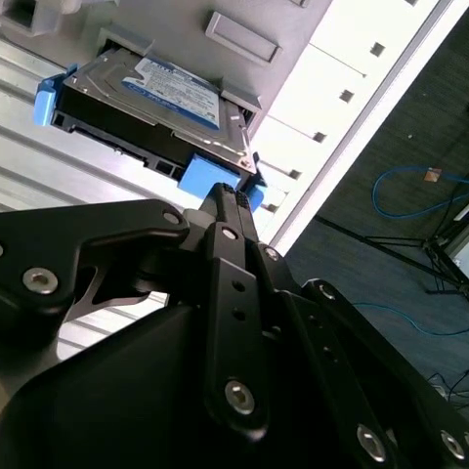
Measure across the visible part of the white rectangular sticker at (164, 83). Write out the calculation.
True size ≈ 5.7 cm
Edge pixels: (135, 68), (218, 110)
Size in pixels = sqrt((218 - 135)^2 + (110 - 68)^2) = 93 px
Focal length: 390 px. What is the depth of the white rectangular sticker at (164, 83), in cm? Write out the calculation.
Distance = focal length * true size / size in pixels = 390 * 5.7 / 93 = 23.9 cm
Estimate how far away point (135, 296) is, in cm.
11.0
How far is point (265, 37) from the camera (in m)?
0.289
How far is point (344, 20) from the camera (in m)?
0.290
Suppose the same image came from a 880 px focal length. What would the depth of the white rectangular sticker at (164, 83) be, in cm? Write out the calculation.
Distance = focal length * true size / size in pixels = 880 * 5.7 / 93 = 53.9 cm
